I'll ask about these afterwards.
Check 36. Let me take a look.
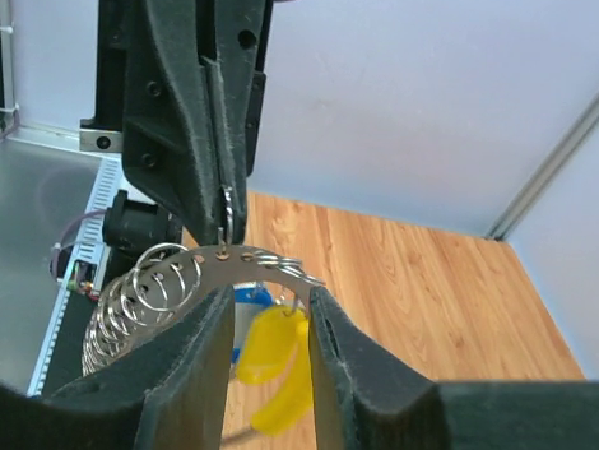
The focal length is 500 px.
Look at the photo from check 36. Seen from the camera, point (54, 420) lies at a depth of 4.1 cm.
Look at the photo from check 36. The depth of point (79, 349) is 58.5 cm.
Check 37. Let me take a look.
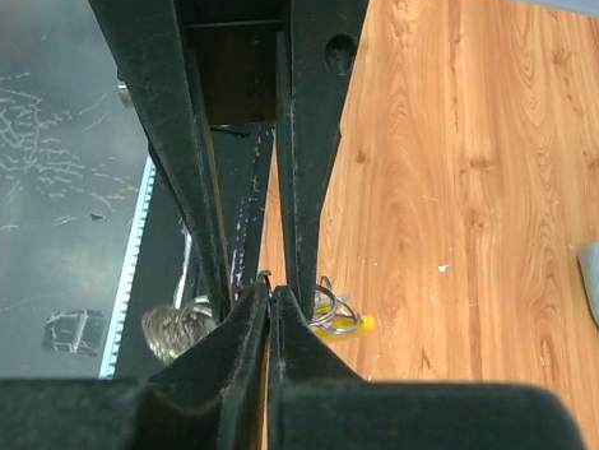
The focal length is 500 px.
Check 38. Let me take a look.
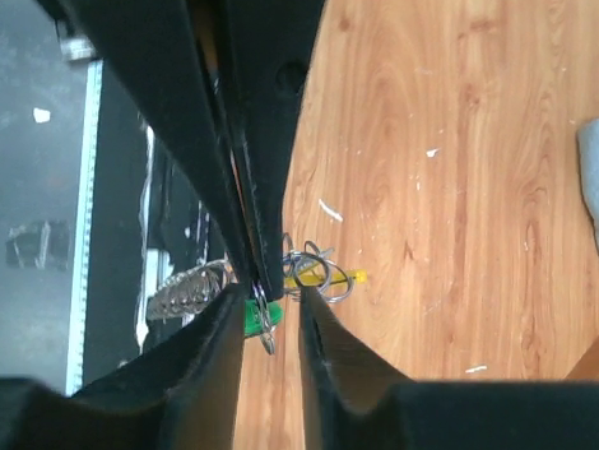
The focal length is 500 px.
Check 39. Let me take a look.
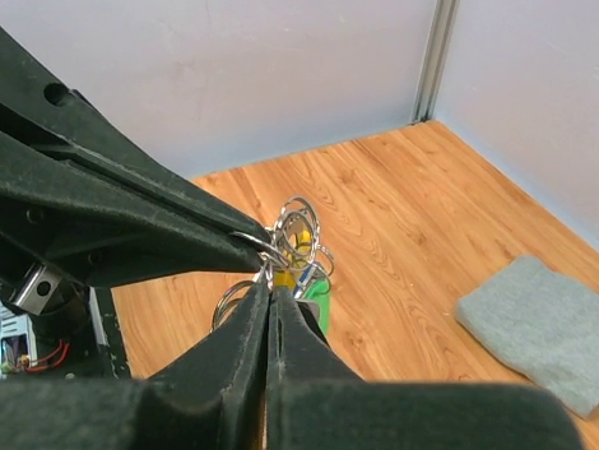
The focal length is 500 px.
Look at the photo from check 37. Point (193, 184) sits 13.4 cm from the camera.
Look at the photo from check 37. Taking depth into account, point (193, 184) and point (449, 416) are 11.2 cm apart.
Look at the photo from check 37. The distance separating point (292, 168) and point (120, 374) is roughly 44.2 cm.
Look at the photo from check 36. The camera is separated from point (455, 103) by 91.6 cm.
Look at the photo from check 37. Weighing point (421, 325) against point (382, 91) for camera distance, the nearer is point (421, 325).
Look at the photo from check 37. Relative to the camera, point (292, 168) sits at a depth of 13.7 cm.
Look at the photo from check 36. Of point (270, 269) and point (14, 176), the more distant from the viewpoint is point (14, 176).
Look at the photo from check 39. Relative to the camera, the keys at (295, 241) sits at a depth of 18.3 cm.
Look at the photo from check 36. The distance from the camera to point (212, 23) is 18.7 cm.
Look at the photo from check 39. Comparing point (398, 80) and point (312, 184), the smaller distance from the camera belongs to point (312, 184).
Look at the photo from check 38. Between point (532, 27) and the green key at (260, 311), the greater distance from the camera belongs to point (532, 27).
